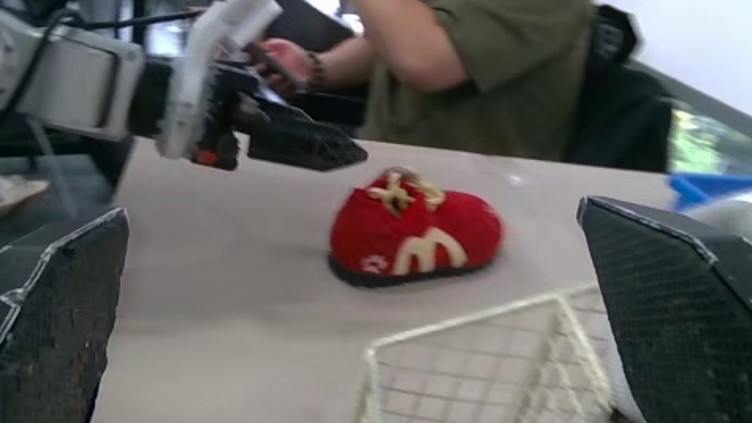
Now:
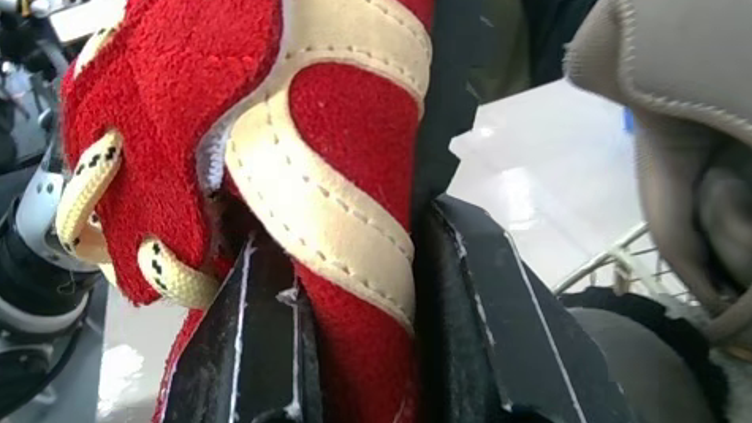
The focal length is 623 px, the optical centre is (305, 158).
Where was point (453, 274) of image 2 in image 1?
on the gripper
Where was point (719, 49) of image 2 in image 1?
out of view
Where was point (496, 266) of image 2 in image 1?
on the gripper
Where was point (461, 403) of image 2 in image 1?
on the gripper
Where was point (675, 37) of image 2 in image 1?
out of view
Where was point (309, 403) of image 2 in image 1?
on the gripper
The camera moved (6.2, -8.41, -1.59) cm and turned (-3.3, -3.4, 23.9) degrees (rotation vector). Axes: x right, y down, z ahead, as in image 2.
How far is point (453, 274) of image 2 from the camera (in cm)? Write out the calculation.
Same point in image 1: it moves with the camera, so can't triangulate
Estimated depth ~ 6.8 cm
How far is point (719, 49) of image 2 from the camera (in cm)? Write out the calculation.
Same point in image 1: out of view, so can't triangulate
Estimated depth ~ 13.4 cm
